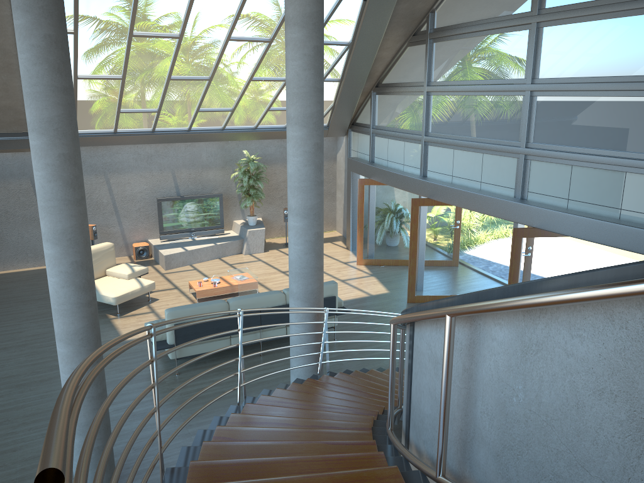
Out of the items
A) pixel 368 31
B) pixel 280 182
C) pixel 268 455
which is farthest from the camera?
pixel 280 182

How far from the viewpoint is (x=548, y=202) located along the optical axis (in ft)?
25.6

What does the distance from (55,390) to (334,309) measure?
13.2ft

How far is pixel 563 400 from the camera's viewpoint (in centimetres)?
166

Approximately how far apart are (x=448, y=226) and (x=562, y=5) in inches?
160

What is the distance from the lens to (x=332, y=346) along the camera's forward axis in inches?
339

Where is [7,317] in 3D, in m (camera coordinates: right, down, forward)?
(-5.50, 1.32, 9.74)

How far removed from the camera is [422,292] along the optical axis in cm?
1037

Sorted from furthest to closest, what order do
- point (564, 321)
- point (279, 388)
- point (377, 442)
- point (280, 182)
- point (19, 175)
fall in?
point (280, 182)
point (19, 175)
point (279, 388)
point (377, 442)
point (564, 321)

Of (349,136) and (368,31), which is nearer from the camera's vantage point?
(368,31)

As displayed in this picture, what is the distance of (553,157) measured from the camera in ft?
24.8

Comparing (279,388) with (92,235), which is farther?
(92,235)

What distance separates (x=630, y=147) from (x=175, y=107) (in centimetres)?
807

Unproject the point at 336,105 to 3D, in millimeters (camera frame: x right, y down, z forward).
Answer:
(315, -3027, 12398)

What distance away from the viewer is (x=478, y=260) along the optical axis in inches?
404

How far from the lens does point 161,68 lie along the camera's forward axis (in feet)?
31.5

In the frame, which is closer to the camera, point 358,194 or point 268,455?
point 268,455

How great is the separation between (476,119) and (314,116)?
432cm

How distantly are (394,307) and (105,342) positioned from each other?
4.93 meters

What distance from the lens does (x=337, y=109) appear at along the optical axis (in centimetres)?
1260

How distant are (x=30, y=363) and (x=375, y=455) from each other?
694cm

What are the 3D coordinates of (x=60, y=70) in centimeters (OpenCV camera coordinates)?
(-209, -137, 446)

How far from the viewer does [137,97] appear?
34.0ft
